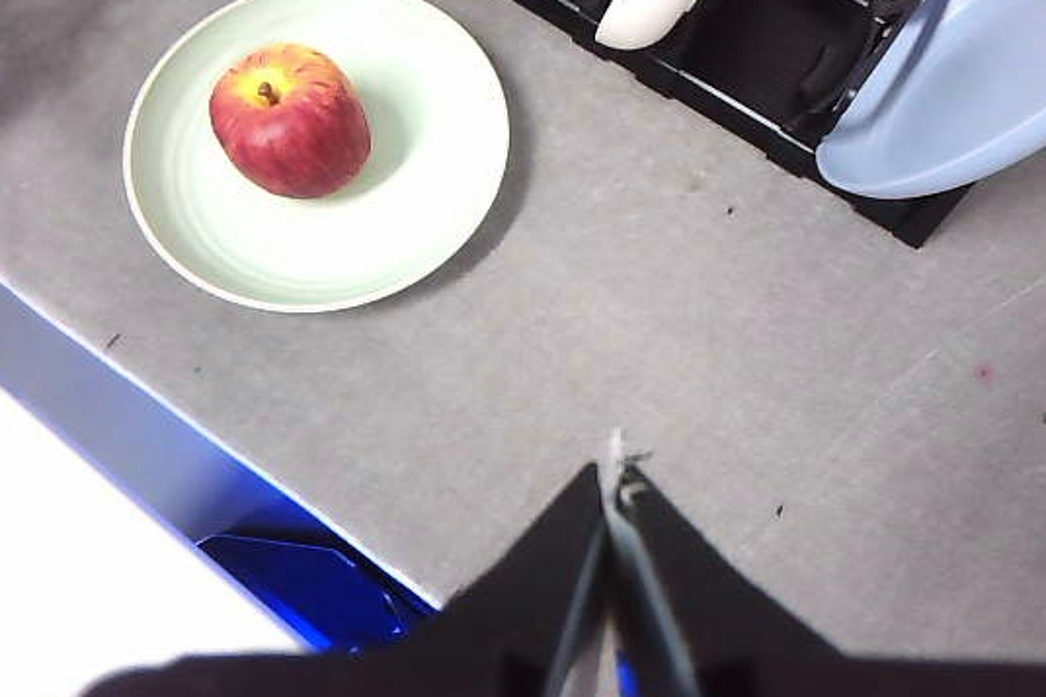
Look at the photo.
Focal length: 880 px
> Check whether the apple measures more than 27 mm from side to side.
yes
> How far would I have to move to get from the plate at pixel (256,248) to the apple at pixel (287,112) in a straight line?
83 mm
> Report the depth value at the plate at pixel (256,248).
464 mm
